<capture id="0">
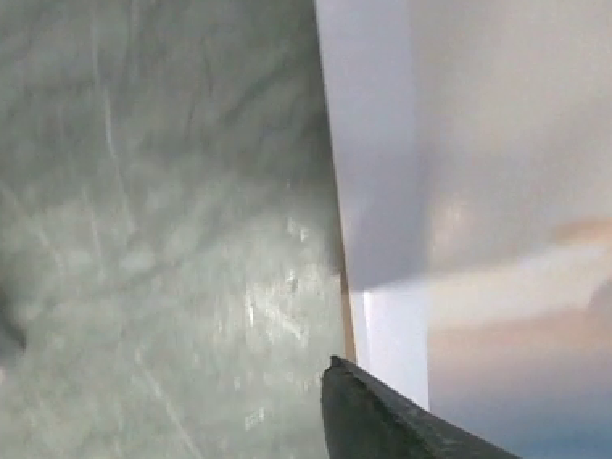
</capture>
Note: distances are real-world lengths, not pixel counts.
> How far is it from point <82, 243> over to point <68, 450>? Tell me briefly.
The distance from point <82, 243> to point <68, 450> is 7.3 centimetres.
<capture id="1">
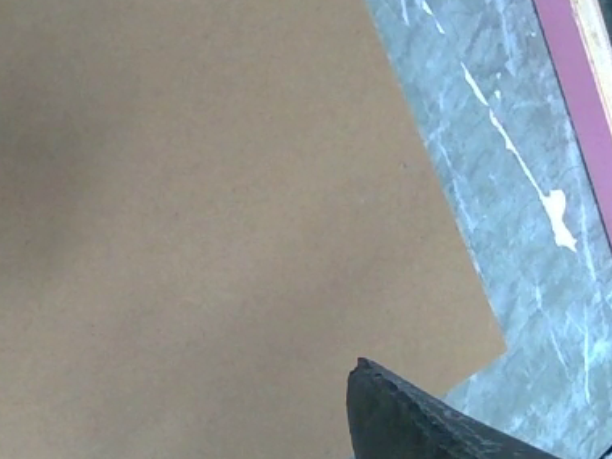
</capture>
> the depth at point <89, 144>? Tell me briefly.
Point <89, 144> appears at a camera distance of 27.3 centimetres.
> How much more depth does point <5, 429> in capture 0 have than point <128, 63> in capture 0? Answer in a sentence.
Seen from the camera, point <5, 429> in capture 0 lies further off than point <128, 63> in capture 0 by about 4.6 centimetres.
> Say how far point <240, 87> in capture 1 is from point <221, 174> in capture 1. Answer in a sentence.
In the real scene, point <240, 87> in capture 1 and point <221, 174> in capture 1 are separated by 3.8 centimetres, point to point.
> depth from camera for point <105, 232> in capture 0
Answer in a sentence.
The photo places point <105, 232> in capture 0 at a depth of 17.1 centimetres.
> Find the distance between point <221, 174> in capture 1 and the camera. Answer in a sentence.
The z-distance from the camera to point <221, 174> in capture 1 is 29.8 centimetres.
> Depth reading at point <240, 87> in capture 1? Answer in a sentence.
In camera coordinates, point <240, 87> in capture 1 has a depth of 30.2 centimetres.
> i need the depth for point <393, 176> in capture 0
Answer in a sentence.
The range from the camera to point <393, 176> in capture 0 is 16.3 centimetres.
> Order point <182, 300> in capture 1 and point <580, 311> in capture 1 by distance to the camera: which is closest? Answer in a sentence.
Comparing point <182, 300> in capture 1 with point <580, 311> in capture 1, the nearer to the camera is point <182, 300> in capture 1.
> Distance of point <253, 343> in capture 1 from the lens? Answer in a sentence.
Point <253, 343> in capture 1 has a depth from the camera of 30.4 centimetres.
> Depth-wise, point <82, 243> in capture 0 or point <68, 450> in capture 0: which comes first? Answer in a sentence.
For point <82, 243> in capture 0 versus point <68, 450> in capture 0, closer to the camera is point <82, 243> in capture 0.
